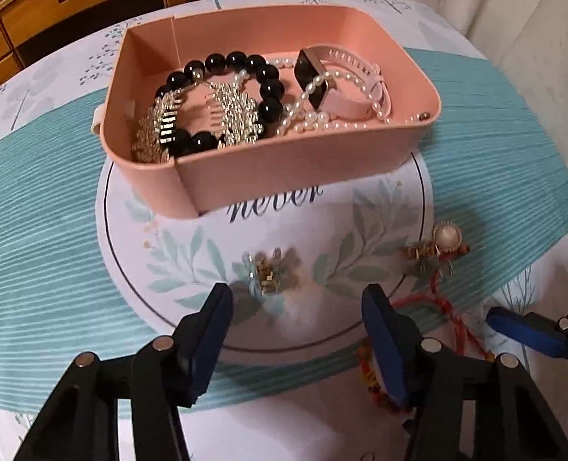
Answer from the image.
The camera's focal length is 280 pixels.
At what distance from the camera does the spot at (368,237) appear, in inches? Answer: Approx. 6 in
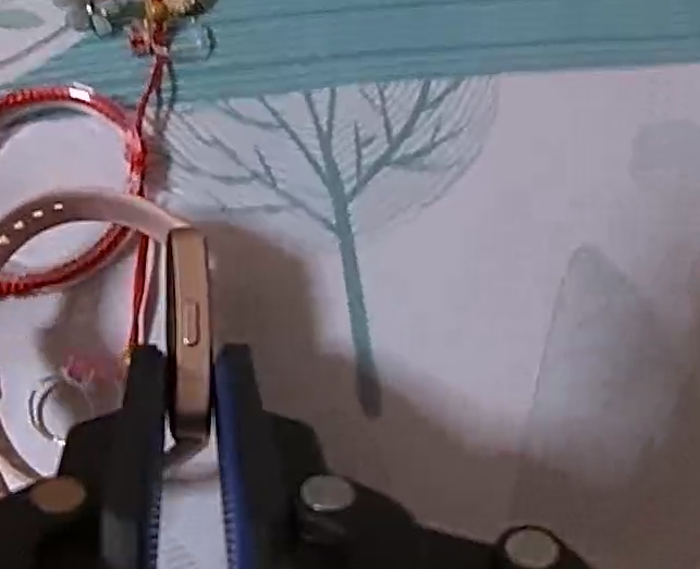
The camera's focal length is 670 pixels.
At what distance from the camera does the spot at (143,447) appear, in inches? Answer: Approx. 3 in
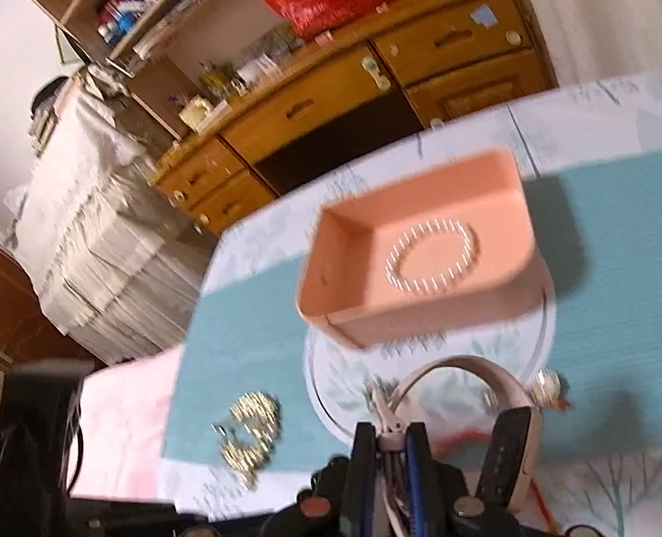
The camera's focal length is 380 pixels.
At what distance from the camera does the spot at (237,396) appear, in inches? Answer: Approx. 14 in
